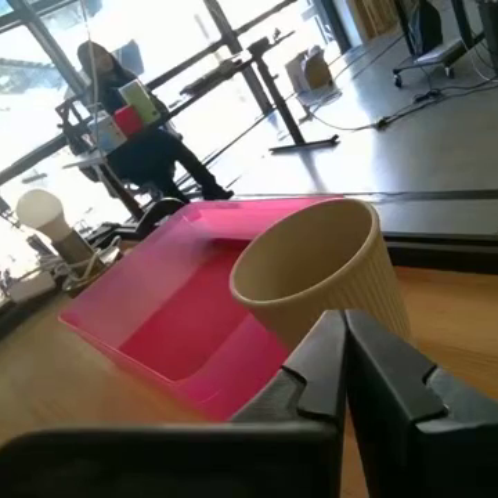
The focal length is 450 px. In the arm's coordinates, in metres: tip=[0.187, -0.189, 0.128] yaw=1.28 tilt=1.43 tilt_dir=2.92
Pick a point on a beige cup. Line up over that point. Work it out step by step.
Beige cup: pixel (313, 269)
Spot straight below the gripper: below the image
Offset right in the image ≈ -0.039 m
Offset up in the image ≈ 0.142 m
Image right, in the arm's axes = (cos(yaw), sin(yaw)) = (cos(1.28), sin(1.28)) = (0.287, 0.958)
Image up, in the arm's axes = (-sin(yaw), cos(yaw)) = (-0.958, 0.287)
Move = offset right × image right + offset up × image up = -0.039 × (0.287, 0.958) + 0.142 × (-0.958, 0.287) = (-0.147, 0.003) m
New position = tip + move = (0.187, -0.189) + (-0.147, 0.003) = (0.040, -0.186) m
Length of the move = √((-0.147)² + 0.003²) = 0.147 m
Already lined up (within 0.02 m)? 0.147 ≥ 0.02, so no
